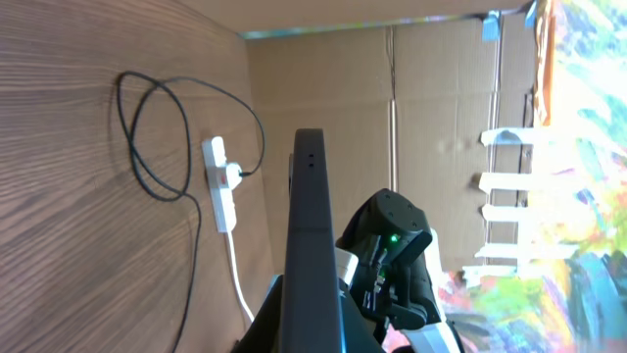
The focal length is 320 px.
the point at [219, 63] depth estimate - 76.1 cm.
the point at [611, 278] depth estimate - 105.6 cm.
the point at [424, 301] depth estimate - 33.8 cm.
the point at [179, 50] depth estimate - 57.7 cm.
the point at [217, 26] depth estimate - 75.5 cm.
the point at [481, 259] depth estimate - 107.7 cm.
